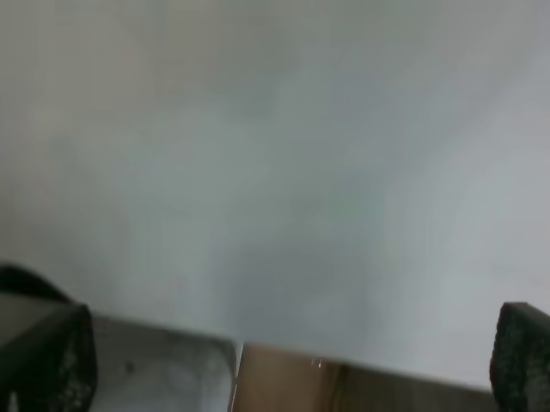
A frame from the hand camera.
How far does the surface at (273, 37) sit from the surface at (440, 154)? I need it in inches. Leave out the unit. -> 4.5
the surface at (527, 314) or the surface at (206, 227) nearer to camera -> surface at (527, 314)
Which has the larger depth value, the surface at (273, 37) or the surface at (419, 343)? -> surface at (419, 343)
